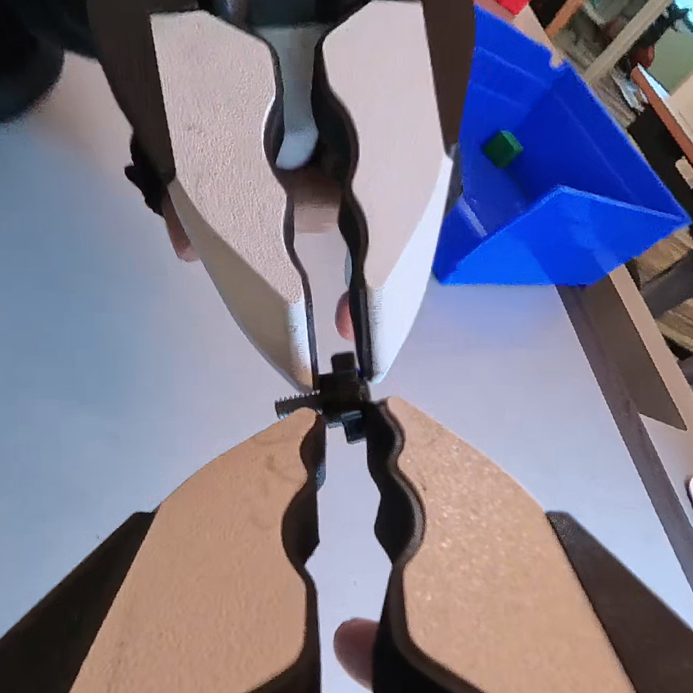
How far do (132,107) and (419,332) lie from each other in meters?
0.264

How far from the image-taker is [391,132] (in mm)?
151

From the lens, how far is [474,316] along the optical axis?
44.3cm

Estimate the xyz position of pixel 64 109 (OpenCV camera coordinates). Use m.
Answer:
(-0.138, -0.111, 0.321)

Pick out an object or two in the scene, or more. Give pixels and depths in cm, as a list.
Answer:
- small black bolt (339,405): 13.7 cm
- green cube (502,146): 65.0 cm

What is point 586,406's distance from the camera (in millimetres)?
466

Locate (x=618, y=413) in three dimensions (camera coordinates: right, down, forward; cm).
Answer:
(23.1, 6.1, 49.3)

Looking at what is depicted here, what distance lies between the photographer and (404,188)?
147 millimetres

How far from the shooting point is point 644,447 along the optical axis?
0.481 m

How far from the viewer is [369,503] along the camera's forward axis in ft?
0.887

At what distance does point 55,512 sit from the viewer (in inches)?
7.48

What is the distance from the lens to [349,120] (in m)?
0.152
